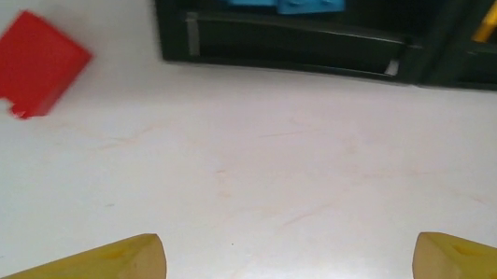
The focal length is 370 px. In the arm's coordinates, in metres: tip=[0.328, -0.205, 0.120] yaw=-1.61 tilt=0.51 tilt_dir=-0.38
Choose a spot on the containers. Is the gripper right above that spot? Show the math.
Containers: pixel (291, 42)
Spot straight below the gripper: (253, 188)
Offset right in the picture ≈ 0.014 m
Offset up in the picture ≈ 0.069 m
Picture right, in the arm's axes = (cos(yaw), sin(yaw)) = (cos(-1.61), sin(-1.61)) = (-0.039, -0.999)
Picture up, in the arm's axes = (-sin(yaw), cos(yaw)) = (0.999, -0.039)
Move = offset right · picture right + offset up · picture up = 0.014 · (-0.039, -0.999) + 0.069 · (0.999, -0.039) = (0.068, -0.017) m
Target = tip + move = (0.328, -0.205) + (0.068, -0.017) = (0.396, -0.222) m
Distance to move = √(0.068² + (-0.017)²) = 0.070 m
Lined up (within 0.02 m)? 0.070 ≥ 0.02, so no
